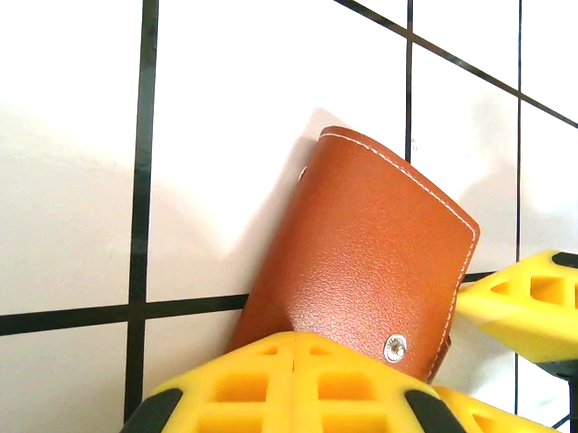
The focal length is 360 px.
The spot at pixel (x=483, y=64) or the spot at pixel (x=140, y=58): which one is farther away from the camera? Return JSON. {"result": "spot at pixel (x=483, y=64)"}
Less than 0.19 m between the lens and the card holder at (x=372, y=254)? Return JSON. {"result": true}
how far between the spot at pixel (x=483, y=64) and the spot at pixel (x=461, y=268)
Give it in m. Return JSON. {"result_m": 0.120}
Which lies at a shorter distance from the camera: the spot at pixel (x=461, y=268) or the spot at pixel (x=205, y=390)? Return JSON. {"result": "spot at pixel (x=205, y=390)"}
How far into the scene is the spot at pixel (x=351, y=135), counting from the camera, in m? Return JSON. {"result_m": 0.101}
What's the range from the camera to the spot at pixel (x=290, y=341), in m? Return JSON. {"result_m": 0.084}
